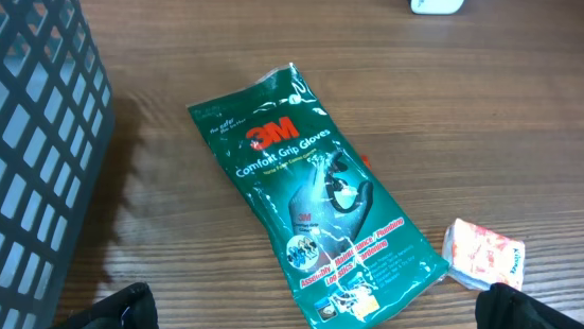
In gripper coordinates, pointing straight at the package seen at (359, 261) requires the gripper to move down.
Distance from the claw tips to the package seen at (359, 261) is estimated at 225 millimetres.
